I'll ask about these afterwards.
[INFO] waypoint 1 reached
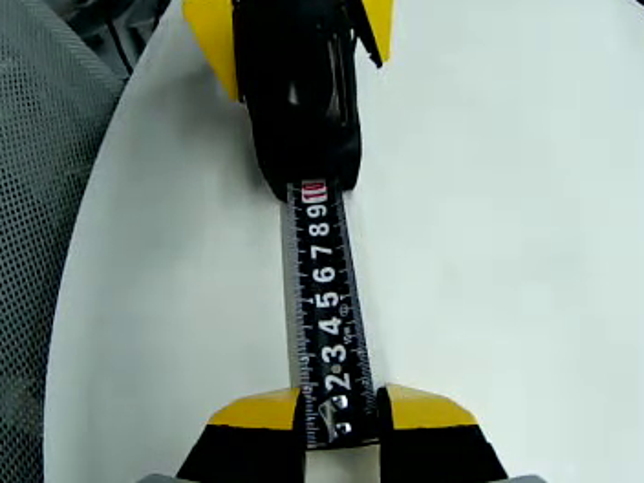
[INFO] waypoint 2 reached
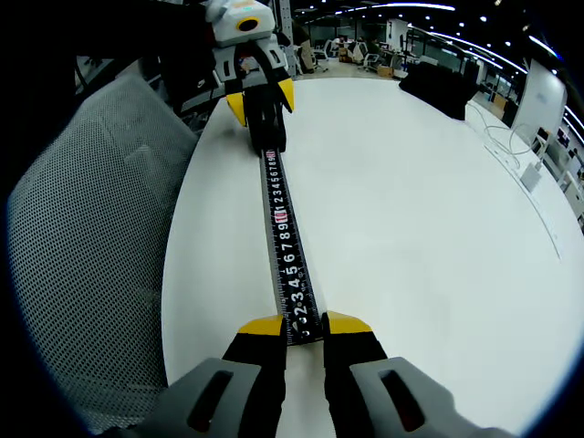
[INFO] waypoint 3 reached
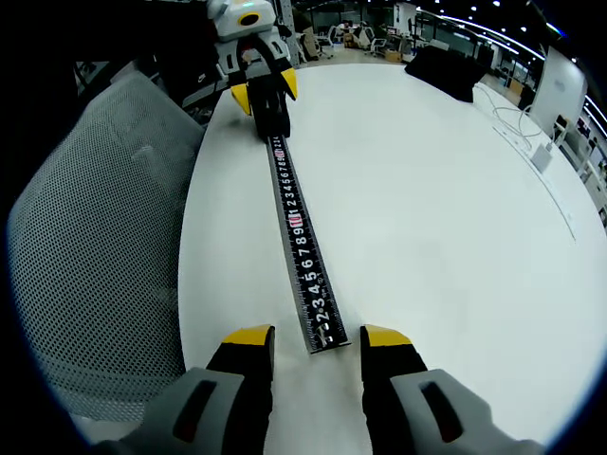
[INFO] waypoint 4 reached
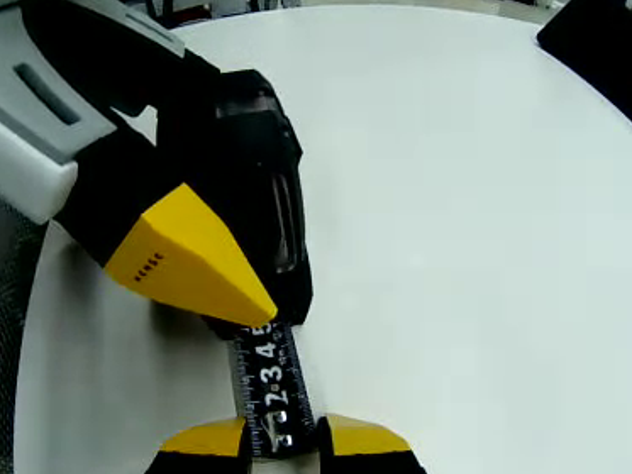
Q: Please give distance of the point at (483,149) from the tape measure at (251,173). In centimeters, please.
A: Straight line: 18.5 centimeters.
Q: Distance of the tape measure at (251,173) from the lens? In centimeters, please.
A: The camera is 10.1 centimeters from the tape measure at (251,173).
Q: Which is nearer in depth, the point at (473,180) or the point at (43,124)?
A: Pretty sure it's the point at (43,124).
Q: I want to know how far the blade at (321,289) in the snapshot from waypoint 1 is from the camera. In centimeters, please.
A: Depth: 14.2 centimeters.
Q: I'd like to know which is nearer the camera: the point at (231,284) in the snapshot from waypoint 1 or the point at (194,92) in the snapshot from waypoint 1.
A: It's the point at (231,284) in the snapshot from waypoint 1.
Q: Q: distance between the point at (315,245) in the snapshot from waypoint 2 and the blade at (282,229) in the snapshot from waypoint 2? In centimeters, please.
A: Estimated: 3.0 centimeters.
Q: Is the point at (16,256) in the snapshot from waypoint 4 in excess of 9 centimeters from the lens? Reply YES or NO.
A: YES.
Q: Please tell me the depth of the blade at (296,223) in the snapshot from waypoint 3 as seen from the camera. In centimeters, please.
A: The camera is 17.3 centimeters from the blade at (296,223) in the snapshot from waypoint 3.
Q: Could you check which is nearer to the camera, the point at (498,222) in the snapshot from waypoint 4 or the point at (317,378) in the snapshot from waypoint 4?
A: The point at (317,378) in the snapshot from waypoint 4 is closer.
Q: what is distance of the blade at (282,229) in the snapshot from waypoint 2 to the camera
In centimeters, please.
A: I'd estimate 16.1 centimeters.
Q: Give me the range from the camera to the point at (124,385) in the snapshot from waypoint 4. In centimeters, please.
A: It's 12.6 centimeters away.
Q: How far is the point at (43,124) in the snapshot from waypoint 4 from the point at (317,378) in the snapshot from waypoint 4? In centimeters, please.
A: I get 12.6 centimeters.
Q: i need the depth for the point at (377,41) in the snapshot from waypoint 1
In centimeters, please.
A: Depth: 15.0 centimeters.
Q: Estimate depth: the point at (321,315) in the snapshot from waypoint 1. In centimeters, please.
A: I'd say 13.7 centimeters.
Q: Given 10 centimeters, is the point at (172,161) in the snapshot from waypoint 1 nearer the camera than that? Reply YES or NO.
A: NO.
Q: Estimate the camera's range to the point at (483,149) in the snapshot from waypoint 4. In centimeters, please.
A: The point at (483,149) in the snapshot from waypoint 4 sits about 22.2 centimeters away.
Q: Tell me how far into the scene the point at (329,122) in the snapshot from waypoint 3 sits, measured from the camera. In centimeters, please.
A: Maybe 26.1 centimeters.
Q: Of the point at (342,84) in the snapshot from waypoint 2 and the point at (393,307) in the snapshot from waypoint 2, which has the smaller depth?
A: The point at (393,307) in the snapshot from waypoint 2 is closer to the camera.
